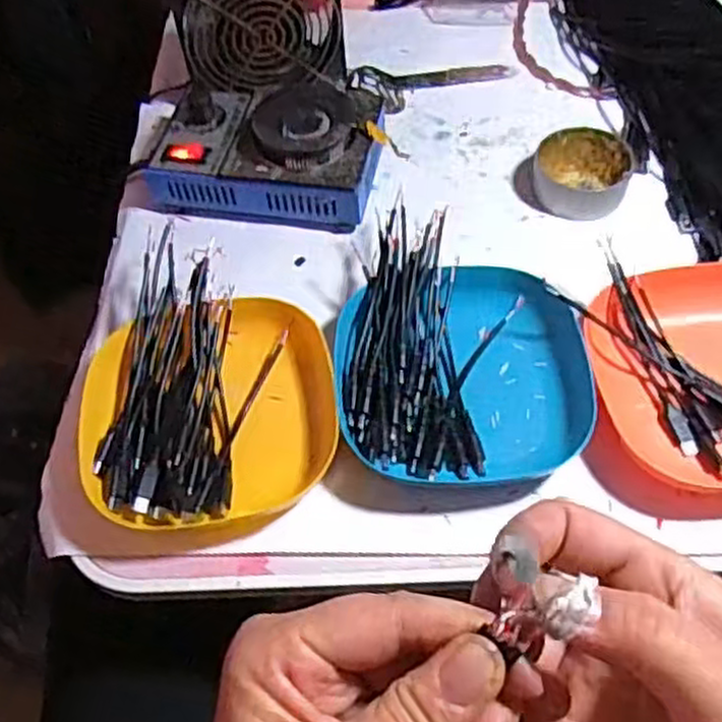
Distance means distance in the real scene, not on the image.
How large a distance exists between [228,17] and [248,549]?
0.373 m

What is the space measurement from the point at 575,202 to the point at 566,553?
13.22 inches

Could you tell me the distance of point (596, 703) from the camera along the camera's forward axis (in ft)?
0.834

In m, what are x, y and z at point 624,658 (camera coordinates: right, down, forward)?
(0.068, 0.077, 0.205)

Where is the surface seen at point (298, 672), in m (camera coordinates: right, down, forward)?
(-0.018, 0.088, 0.223)

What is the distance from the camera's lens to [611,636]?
0.675ft

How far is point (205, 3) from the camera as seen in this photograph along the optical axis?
543 millimetres

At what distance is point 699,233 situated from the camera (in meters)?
0.503

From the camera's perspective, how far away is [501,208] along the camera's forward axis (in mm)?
535

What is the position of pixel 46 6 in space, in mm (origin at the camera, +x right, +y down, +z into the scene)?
(-303, -341, 740)

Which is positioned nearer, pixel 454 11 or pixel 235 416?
pixel 235 416

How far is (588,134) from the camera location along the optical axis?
53.7 cm

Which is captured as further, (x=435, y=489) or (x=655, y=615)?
(x=435, y=489)

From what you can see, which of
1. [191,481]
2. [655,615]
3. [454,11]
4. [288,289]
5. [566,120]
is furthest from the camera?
[454,11]

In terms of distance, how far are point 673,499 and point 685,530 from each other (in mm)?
16

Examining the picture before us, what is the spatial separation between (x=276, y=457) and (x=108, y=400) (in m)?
0.102

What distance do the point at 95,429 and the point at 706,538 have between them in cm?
32.8

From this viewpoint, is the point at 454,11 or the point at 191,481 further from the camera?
the point at 454,11

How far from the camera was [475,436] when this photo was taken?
1.418 feet

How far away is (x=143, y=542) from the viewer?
0.412 metres

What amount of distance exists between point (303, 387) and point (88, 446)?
0.401ft

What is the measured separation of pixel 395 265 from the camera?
465mm

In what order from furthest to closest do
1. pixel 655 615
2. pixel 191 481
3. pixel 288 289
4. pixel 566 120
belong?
pixel 566 120, pixel 288 289, pixel 191 481, pixel 655 615
